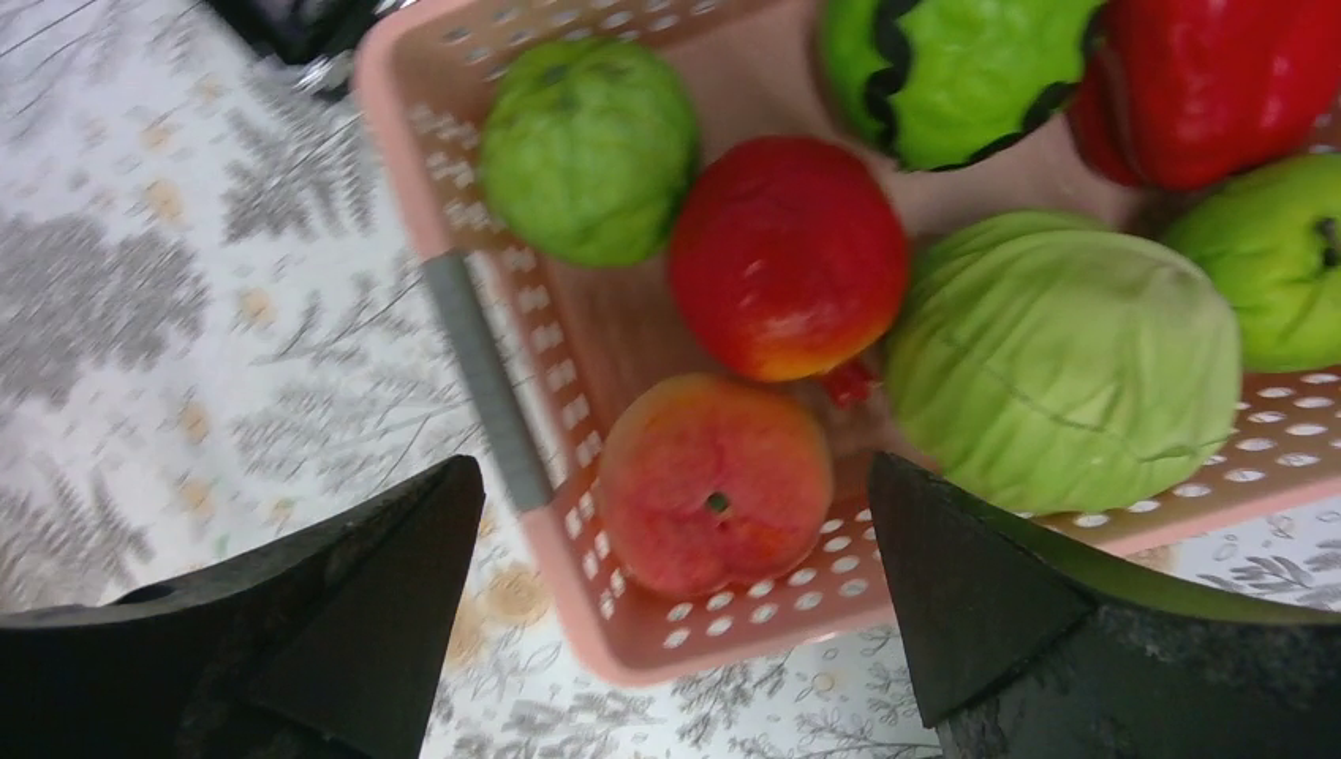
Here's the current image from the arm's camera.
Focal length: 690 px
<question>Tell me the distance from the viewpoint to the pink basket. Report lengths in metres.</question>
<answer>about 0.278 m</answer>
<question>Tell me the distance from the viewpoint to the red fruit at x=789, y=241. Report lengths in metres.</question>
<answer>about 0.188 m</answer>
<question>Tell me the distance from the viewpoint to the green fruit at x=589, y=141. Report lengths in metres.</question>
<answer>about 0.195 m</answer>
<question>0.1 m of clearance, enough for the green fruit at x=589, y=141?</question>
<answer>yep</answer>
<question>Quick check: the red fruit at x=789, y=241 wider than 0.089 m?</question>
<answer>nope</answer>
